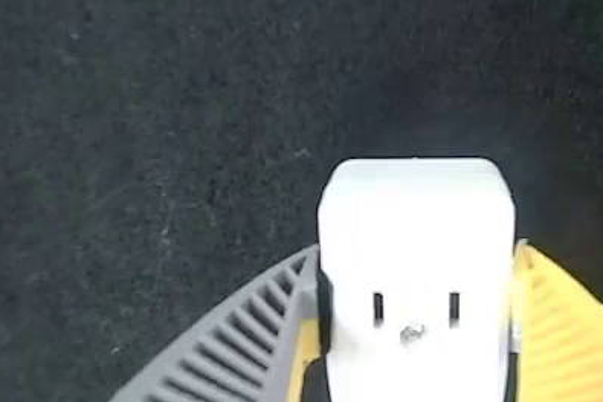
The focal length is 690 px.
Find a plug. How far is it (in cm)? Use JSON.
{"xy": [415, 231], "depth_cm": 10.8}
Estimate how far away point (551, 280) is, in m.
0.110
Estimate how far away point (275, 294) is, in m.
0.109
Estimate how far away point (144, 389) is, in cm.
8.8
